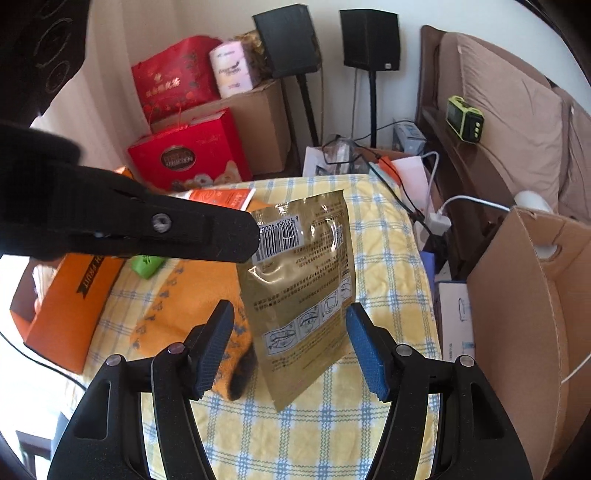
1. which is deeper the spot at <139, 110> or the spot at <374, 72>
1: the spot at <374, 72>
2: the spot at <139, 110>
1
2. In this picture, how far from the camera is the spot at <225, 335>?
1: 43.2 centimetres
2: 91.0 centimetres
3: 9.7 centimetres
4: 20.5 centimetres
3
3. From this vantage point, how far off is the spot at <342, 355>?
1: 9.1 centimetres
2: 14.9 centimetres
2
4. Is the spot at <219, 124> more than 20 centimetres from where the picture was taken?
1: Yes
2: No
1
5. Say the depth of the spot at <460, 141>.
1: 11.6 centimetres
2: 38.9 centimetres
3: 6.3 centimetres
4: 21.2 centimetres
2
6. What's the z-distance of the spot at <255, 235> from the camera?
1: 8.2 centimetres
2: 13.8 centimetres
1
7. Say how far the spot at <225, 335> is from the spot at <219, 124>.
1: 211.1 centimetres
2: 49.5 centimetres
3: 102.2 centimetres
2
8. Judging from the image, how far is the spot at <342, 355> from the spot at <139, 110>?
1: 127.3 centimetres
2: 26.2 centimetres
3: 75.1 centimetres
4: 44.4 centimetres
3
